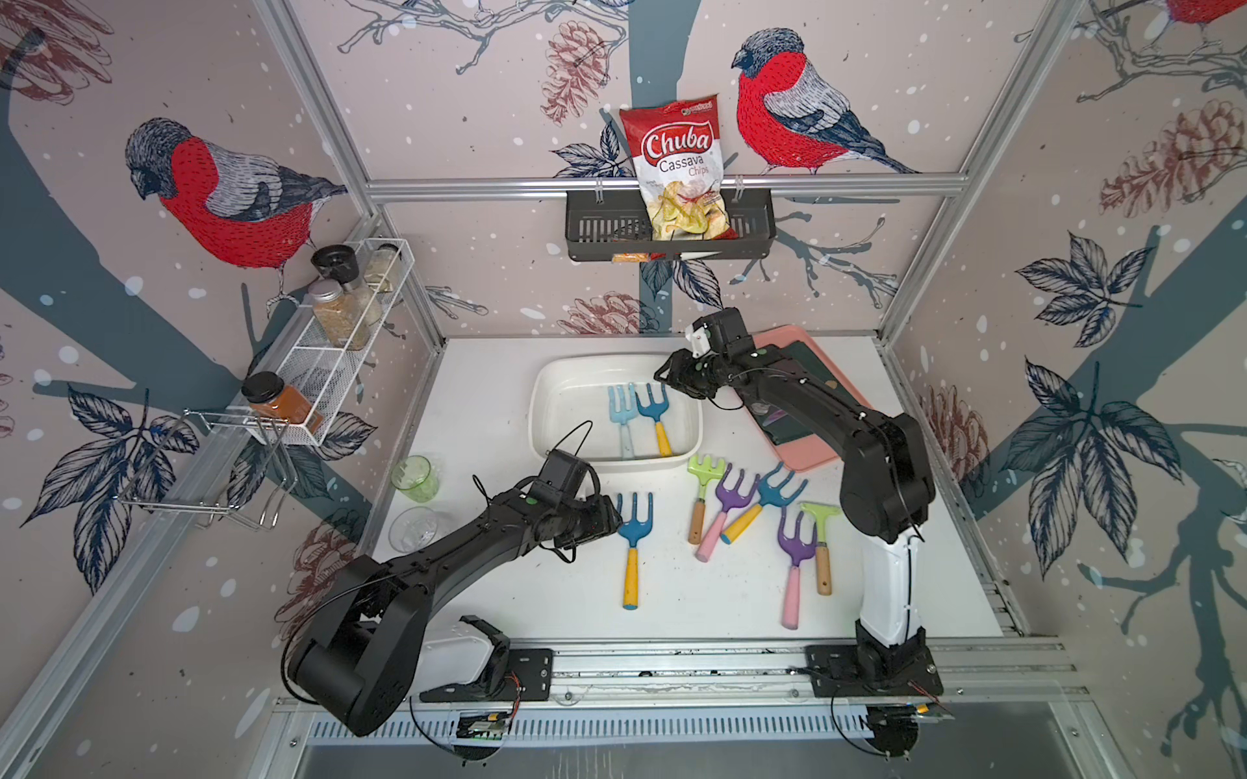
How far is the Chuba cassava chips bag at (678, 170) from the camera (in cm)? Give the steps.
Actual span ≈ 24.1 cm
Opposite edges: (668, 101), (687, 240)
Span in the image = √((687 - 668)² + (240 - 101)²) = 140 px
Focal length ≈ 470 px
Depth = focal length · actual span / span in the image = 470 · 24.1 / 140 = 80.9 cm
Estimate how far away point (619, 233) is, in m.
1.077
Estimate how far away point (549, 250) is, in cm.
110.2
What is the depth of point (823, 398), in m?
0.611
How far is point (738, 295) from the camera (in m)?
1.205
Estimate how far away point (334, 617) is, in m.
0.429
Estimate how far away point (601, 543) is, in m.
0.885
